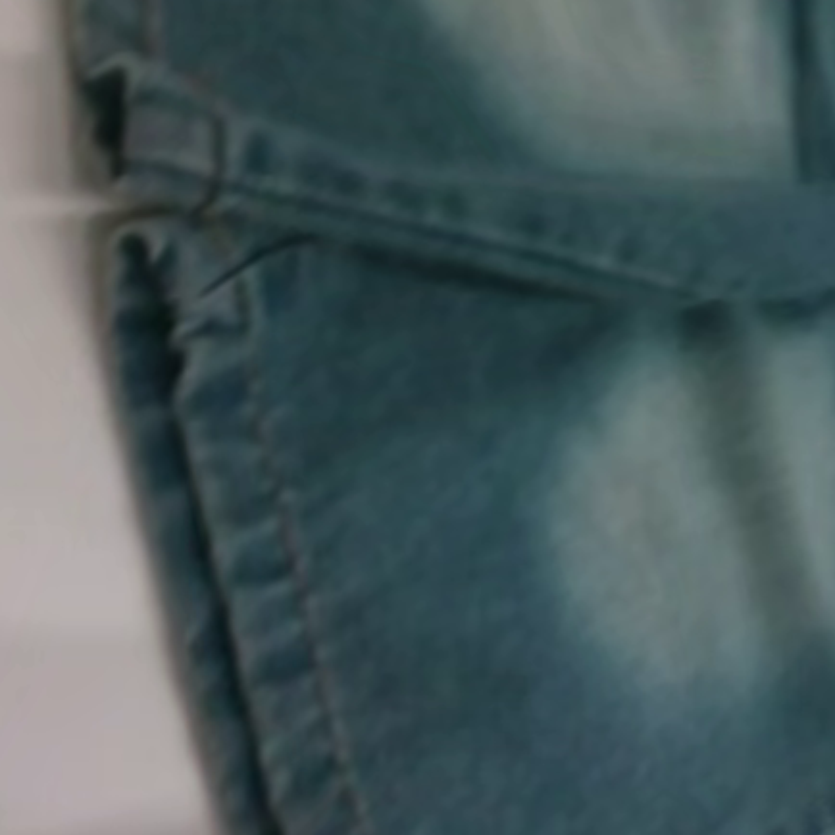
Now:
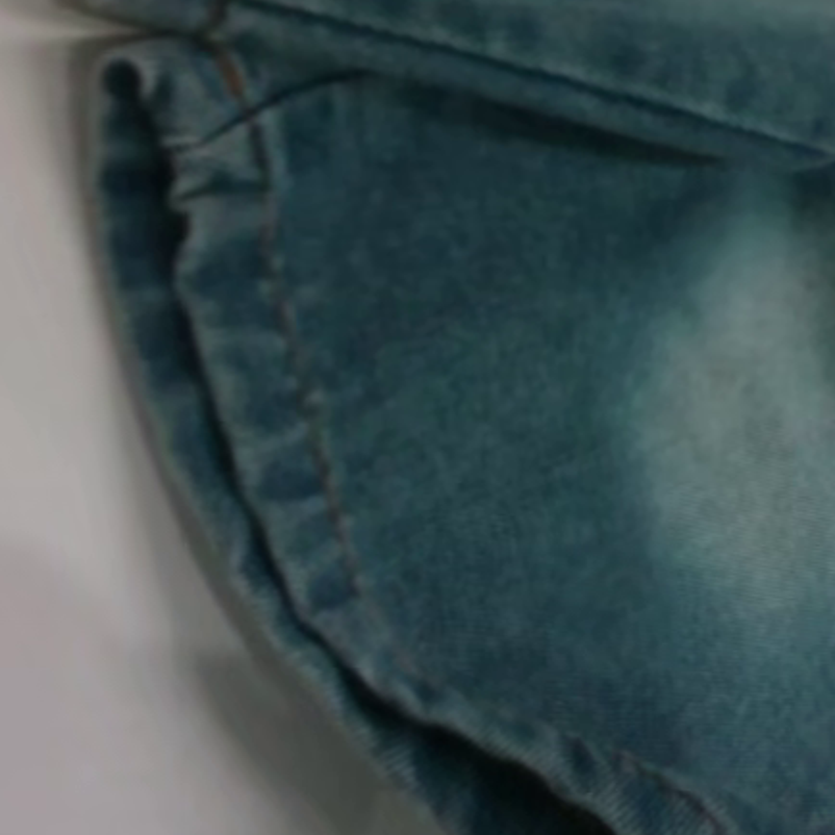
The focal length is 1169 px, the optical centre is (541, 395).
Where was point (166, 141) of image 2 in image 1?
[169, 297]
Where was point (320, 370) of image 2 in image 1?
[289, 474]
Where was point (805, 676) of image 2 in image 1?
[697, 740]
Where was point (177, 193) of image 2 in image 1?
[177, 335]
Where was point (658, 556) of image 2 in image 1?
[568, 633]
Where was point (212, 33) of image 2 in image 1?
[205, 211]
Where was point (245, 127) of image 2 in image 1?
[231, 283]
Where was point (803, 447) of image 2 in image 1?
[692, 540]
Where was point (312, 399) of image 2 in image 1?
[283, 498]
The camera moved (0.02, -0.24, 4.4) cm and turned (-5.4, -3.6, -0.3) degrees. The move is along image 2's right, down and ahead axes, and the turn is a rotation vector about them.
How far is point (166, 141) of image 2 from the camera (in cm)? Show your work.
In image 1: (169, 297)
Lens distortion: small
Without the rotation = (169, 297) rotated by (5.4, 3.6, 0.3) degrees = (245, 186)
Shift in x = 245 - 166 = 79 px
Pixels from centre = 245 - 541 = -296 px
Depth = (focal length * move right - pixels from centre * move ahead) / shift = (1169 * 0.02 - (-296) * 4.4) / 79 = (23.38 - (-1302.4)) / 79 = 1325.78 / 79 = 16.8 cm
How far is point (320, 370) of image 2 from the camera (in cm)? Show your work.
In image 1: (289, 474)
Lens distortion: small
Without the rotation = (289, 474) rotated by (5.4, 3.6, 0.3) degrees = (365, 362)
Shift in x = 365 - 320 = 45 px
Pixels from centre = 365 - 541 = -176 px
Depth = (focal length * move right - pixels from centre * move ahead) / shift = (1169 * 0.02 - (-176) * 4.4) / 45 = (23.38 - (-774.4)) / 45 = 797.78 / 45 = 17.7 cm
